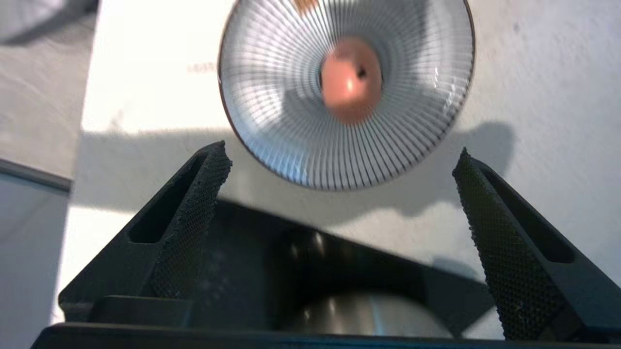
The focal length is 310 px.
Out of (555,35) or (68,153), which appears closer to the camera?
(555,35)

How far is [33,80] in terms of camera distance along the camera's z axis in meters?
1.068

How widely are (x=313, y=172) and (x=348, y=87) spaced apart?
8.8 cm

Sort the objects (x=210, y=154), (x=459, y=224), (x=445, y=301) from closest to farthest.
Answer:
(x=210, y=154)
(x=459, y=224)
(x=445, y=301)

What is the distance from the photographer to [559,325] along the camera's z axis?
0.071m

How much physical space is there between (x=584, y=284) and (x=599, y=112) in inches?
11.91

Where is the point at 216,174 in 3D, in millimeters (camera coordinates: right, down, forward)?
(-36, -1, 115)

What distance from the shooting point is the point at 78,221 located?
11.51 inches

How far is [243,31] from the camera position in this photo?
0.210 meters

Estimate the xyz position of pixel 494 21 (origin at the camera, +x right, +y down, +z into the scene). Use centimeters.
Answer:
(13.8, -11.8, 23.5)

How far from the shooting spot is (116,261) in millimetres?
72

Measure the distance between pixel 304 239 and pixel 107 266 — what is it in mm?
264

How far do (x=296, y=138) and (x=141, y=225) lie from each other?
0.617ft

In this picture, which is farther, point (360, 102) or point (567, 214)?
point (567, 214)

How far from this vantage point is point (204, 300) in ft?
1.168

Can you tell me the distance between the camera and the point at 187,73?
237 mm

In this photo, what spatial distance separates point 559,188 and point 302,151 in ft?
0.915

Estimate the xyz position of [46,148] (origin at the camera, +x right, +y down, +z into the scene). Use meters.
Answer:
(-1.016, -0.106, 1.163)

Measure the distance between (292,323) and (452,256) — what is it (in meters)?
0.209

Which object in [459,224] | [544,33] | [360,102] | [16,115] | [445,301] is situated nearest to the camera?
[360,102]

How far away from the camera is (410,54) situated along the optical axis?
229 mm

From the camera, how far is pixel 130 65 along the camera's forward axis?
0.230 m

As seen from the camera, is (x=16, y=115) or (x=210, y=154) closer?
(x=210, y=154)
